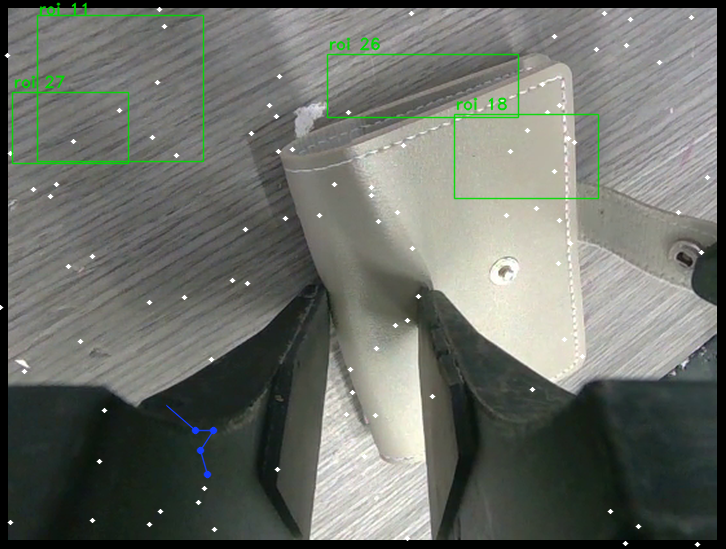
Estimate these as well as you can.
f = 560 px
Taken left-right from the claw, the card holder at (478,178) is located 0.03 metres to the right.
